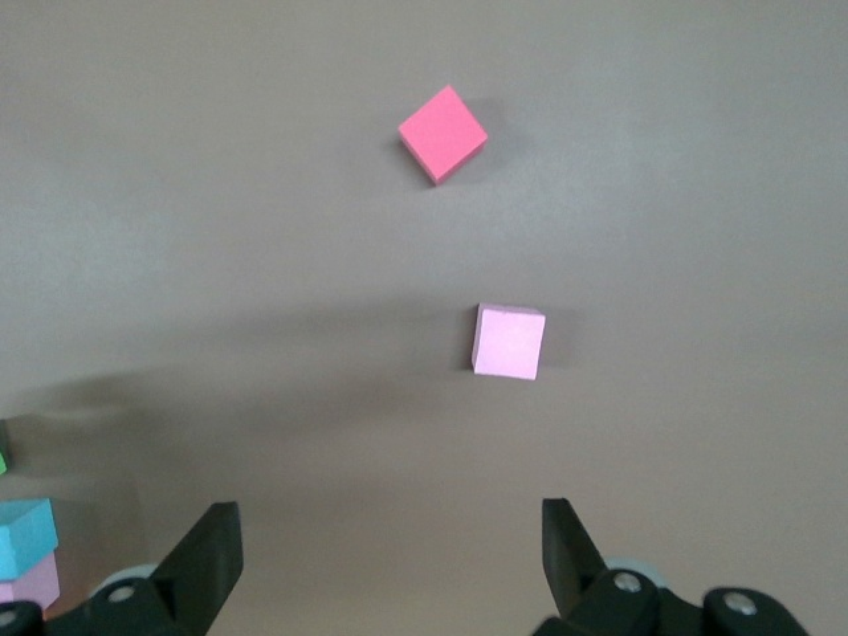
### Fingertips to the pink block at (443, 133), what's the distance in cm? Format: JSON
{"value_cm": 37.6}

